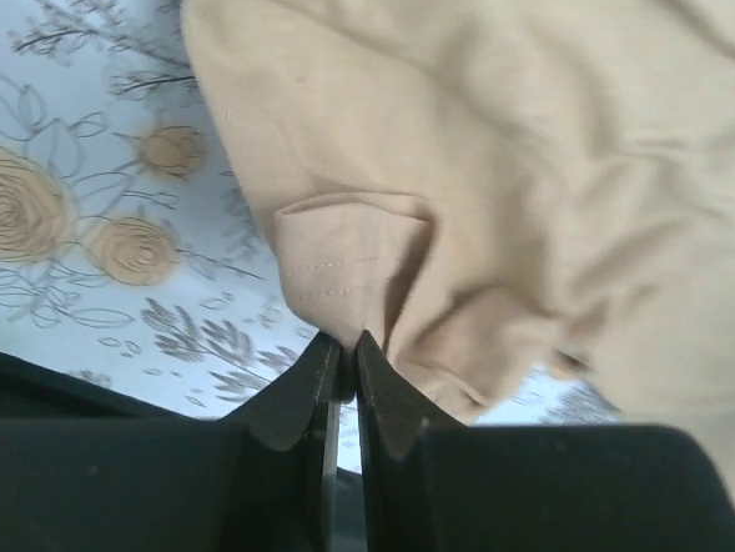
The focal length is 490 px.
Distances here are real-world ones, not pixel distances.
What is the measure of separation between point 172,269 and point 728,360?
12.13 inches

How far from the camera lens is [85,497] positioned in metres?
0.030

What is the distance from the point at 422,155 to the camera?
17.7cm

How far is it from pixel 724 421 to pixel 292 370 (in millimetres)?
342

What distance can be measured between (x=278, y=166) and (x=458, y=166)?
0.217 ft

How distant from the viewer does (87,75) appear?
0.454 feet

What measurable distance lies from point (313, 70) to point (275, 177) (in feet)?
0.118

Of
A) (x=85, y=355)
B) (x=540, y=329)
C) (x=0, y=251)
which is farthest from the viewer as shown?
(x=540, y=329)

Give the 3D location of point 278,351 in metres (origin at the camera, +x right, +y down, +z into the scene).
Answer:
(-0.038, 0.032, 0.206)

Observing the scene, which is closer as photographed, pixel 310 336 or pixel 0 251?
pixel 0 251

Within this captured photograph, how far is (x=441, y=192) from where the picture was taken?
187 millimetres

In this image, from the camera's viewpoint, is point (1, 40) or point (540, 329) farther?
point (540, 329)

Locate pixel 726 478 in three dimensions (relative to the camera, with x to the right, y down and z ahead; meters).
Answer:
(0.023, 0.013, 0.032)

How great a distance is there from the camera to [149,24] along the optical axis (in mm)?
136

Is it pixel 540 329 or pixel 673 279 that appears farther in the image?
pixel 673 279

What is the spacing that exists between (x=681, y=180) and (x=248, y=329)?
0.188m

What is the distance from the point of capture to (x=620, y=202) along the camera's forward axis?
0.679ft

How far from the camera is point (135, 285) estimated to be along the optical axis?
0.174 m

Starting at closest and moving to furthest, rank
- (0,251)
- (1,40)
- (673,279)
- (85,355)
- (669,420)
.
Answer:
(1,40), (0,251), (85,355), (673,279), (669,420)

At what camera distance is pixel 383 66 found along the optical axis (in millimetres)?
155

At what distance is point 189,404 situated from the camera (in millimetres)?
207

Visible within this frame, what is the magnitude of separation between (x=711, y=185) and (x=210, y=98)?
205mm

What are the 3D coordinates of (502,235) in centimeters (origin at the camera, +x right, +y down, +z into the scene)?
(5.5, -1.6, 20.1)
